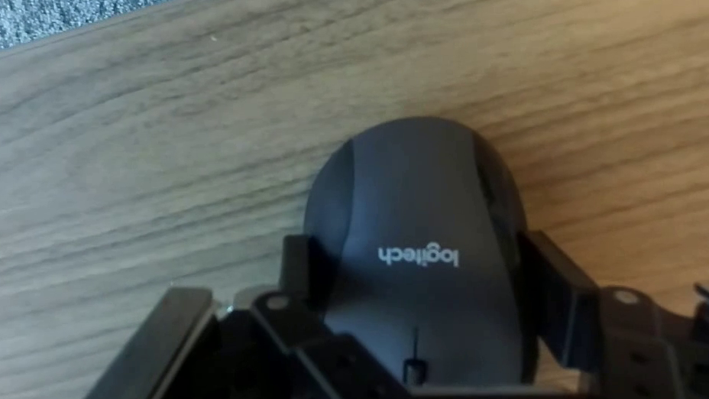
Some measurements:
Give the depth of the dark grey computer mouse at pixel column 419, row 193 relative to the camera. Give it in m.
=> Roughly 0.144 metres from the viewpoint.
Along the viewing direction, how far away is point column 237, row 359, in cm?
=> 11.1 centimetres, roughly.
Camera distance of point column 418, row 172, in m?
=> Depth: 0.146 metres.
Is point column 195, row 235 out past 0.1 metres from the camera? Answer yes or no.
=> yes
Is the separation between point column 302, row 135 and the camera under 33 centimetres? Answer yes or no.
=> yes
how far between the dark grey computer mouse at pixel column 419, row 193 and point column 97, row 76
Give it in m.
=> Best guess: 0.110 metres.
